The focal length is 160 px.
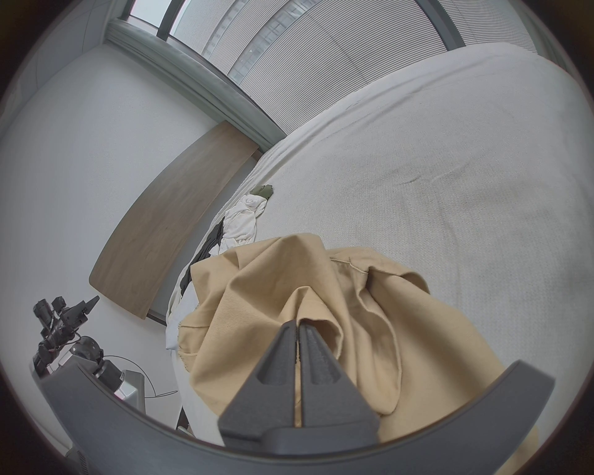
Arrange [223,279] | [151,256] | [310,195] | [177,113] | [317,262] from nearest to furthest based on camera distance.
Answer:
[317,262], [223,279], [310,195], [151,256], [177,113]

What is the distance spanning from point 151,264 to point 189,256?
0.231 m

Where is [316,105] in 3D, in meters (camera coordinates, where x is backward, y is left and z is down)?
(-0.968, -0.150, -0.977)

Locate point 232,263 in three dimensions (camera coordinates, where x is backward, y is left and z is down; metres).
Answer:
(-0.172, 0.072, 0.029)

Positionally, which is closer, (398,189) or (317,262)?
(317,262)

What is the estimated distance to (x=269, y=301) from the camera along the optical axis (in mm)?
112

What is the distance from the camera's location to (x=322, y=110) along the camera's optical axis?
97.9cm

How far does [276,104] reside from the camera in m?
1.036

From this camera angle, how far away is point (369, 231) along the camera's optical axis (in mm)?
157

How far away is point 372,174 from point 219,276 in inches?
9.06

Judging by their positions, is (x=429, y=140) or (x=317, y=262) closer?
(x=317, y=262)

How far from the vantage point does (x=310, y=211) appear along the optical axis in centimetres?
26.0

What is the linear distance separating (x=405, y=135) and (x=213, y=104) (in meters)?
1.456

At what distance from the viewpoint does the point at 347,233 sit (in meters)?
0.178

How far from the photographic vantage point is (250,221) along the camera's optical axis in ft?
1.330

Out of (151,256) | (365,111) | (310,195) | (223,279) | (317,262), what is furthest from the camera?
(151,256)

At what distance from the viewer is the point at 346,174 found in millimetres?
245

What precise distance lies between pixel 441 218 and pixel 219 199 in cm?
117.7

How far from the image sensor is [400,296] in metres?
0.076

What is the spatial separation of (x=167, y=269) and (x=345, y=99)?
136.6 cm

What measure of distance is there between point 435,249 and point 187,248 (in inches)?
42.36

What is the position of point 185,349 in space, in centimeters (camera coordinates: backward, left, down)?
(-12.6, 11.8, 11.7)

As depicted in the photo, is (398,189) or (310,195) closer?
(398,189)
